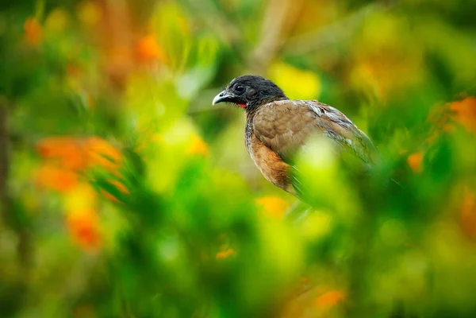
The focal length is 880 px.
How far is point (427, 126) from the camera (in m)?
0.853
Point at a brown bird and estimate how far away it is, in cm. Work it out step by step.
Location: (289, 129)
Opposite edges: (214, 98), (371, 162)
Span in the image = √((371 - 214)² + (162 - 98)²) = 170 px
Physical span ≈ 23.0 cm
Distance from the camera = focal length · physical span / span in the image = 880 · 23.0 / 170 = 119.1 cm
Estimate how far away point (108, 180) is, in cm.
92.2
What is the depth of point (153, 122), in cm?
101.6
